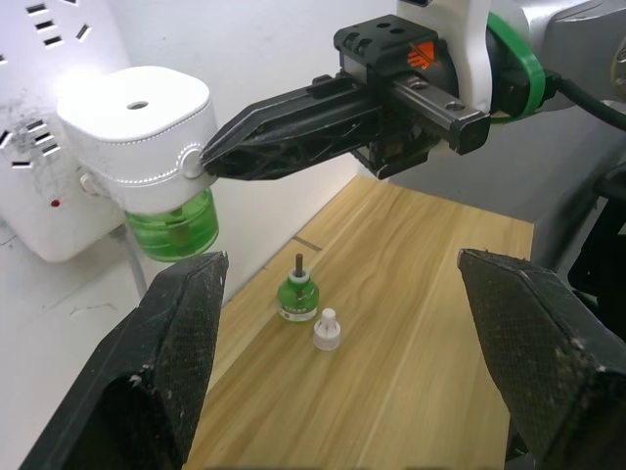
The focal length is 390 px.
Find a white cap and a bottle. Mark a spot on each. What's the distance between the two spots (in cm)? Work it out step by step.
White cap: at (327, 330), depth ≈ 37.2 cm
Bottle: at (298, 293), depth ≈ 39.1 cm
Difference in the image plane ≈ 4.3 cm
Depth difference = 39.1 - 37.2 = 1.9 cm
Total distance = √(difference in the image plane² + depth difference²) = √(4.3² + 1.9²) = 4.7 cm
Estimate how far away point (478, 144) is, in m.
0.138
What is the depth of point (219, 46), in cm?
30.5
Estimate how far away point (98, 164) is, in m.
0.154
